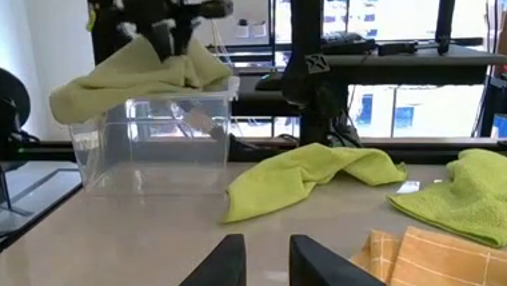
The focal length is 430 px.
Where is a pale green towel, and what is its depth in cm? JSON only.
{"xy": [274, 185], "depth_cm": 60.7}
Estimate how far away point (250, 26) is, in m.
3.567
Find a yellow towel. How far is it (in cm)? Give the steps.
Pixel: (132, 76)
Edges: (50, 97), (208, 51)
Span in pixels = √((208 − 50)² + (97 − 51)²) = 165 px
Actual span ≈ 22.4 cm
Depth = focal length × actual span / span in pixels = 430 × 22.4 / 165 = 58.4 cm
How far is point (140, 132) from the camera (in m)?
0.621
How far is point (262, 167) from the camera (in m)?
0.628
